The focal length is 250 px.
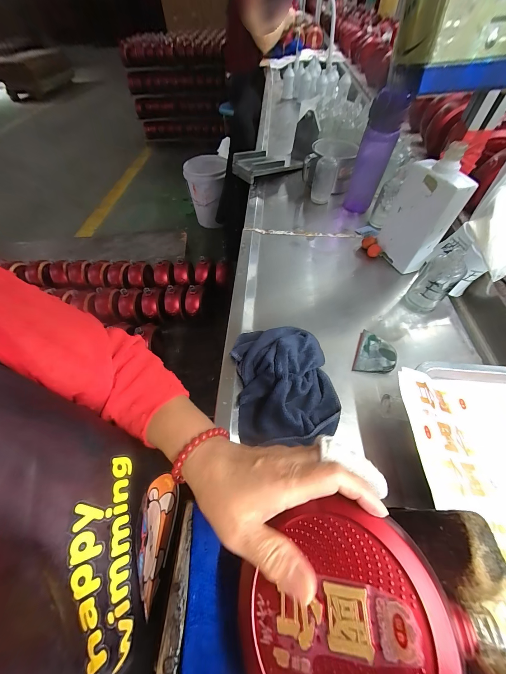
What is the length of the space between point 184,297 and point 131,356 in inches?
24.52

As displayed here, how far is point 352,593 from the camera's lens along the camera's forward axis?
0.159 m

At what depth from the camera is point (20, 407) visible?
176 mm

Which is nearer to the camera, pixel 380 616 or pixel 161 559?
pixel 380 616

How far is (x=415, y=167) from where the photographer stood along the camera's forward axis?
44.8cm

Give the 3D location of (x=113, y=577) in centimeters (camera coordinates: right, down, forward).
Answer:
(-10.6, 18.4, 18.8)

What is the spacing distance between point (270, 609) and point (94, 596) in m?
0.123

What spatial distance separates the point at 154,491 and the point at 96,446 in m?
0.106

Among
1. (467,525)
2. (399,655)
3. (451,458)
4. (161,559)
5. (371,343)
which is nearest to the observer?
(399,655)

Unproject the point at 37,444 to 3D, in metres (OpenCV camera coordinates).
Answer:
(-0.151, 0.075, 0.172)

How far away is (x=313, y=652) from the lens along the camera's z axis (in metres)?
0.152

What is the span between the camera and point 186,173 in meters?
1.530

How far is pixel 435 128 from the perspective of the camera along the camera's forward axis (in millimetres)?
764

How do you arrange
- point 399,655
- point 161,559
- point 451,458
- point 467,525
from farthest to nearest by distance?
1. point 161,559
2. point 451,458
3. point 467,525
4. point 399,655

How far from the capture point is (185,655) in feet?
0.635

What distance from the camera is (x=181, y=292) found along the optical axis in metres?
0.895

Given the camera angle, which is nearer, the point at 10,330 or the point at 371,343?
the point at 10,330

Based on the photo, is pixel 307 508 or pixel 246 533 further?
pixel 307 508

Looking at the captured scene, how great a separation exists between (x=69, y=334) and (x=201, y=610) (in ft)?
0.887

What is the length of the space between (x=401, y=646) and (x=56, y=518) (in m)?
0.228

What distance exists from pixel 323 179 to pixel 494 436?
2.125 ft

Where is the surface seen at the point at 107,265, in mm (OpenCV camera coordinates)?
(-595, -294, 1008)

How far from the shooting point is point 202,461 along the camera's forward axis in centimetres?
20.8
